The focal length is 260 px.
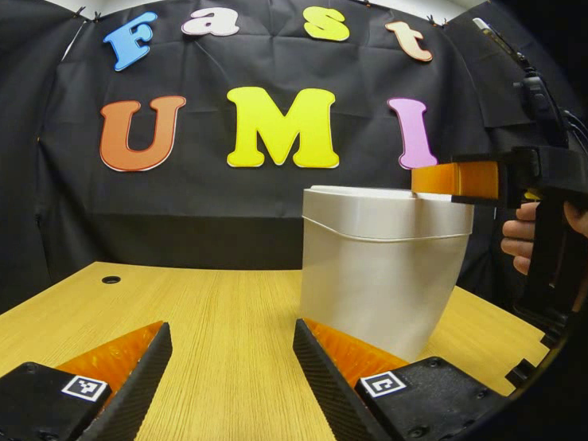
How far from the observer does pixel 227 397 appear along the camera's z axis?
0.227 metres

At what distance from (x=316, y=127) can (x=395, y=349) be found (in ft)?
2.213

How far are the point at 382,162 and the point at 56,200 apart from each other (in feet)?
3.489

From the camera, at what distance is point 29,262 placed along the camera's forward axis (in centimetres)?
46.9

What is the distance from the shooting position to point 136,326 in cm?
33.2

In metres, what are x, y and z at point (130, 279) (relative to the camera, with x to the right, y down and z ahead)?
(-0.389, 0.170, 0.511)

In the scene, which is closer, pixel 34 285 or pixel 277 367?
pixel 277 367

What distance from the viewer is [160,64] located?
0.599 m

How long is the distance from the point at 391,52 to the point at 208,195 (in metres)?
0.954

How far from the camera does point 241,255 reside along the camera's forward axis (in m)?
0.699

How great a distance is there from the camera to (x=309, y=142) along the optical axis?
722 millimetres

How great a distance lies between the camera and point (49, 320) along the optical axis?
25.3cm

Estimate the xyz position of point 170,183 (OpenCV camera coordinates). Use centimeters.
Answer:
(-34.3, -12.1, 64.8)

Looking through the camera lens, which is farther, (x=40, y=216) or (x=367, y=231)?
(x=40, y=216)

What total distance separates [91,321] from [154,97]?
0.725 meters

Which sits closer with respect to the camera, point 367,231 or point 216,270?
point 367,231

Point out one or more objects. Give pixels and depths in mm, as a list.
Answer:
- white desktop bin (381, 266): 234 mm
- wooden desk (204, 325): 383 mm

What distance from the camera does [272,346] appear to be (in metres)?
0.352
